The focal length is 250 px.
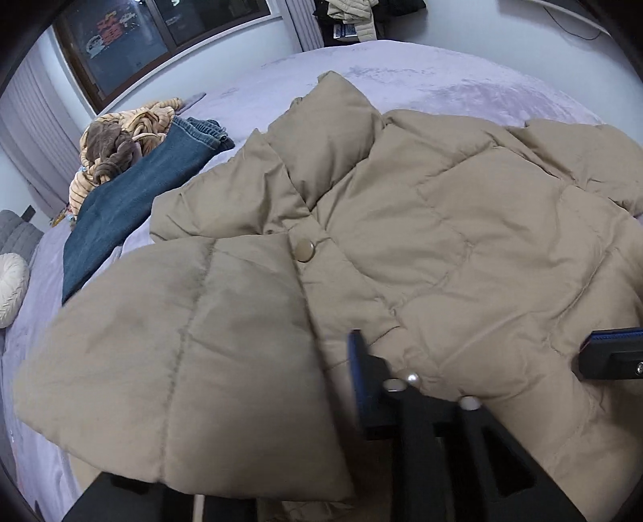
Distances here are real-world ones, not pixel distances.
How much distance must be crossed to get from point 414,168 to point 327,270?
0.097 meters

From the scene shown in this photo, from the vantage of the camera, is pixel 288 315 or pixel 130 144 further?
pixel 130 144

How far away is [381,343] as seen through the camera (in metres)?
0.118

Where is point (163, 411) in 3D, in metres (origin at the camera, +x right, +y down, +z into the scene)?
(-0.056, 0.048, 0.062)

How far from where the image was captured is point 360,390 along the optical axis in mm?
81

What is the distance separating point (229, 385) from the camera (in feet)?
0.254

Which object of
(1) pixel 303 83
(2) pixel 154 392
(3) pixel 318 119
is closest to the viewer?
(2) pixel 154 392

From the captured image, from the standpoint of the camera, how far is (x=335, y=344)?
0.124 meters

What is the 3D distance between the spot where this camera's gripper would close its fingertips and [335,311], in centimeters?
1.6

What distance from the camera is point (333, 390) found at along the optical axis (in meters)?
0.111

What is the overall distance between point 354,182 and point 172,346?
0.488ft

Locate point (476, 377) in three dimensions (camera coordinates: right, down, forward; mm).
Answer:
(71, 48, 91)

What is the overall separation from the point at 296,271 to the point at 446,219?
0.099m

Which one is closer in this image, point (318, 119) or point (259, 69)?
point (318, 119)

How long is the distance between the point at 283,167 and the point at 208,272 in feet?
0.301

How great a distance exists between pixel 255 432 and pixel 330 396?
0.050 metres

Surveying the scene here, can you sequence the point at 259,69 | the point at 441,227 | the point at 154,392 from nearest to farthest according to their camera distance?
the point at 154,392 < the point at 441,227 < the point at 259,69

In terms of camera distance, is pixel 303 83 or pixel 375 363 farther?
pixel 303 83

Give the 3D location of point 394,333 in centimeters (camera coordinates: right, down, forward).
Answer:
(3.6, 3.0, 11.9)

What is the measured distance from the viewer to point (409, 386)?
78 millimetres

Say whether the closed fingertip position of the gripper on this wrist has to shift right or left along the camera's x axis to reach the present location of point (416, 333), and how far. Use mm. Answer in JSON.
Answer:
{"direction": "right", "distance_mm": 47}

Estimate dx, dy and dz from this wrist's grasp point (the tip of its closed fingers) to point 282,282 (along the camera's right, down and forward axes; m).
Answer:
(-0.021, -0.030, 0.000)

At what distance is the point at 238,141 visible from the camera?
0.342m

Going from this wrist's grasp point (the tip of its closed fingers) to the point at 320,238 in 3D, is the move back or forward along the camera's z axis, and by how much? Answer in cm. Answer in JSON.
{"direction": "forward", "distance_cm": 2.5}

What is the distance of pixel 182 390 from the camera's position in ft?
0.233

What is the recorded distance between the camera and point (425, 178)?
15.2 centimetres

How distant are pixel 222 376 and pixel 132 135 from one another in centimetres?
73.0
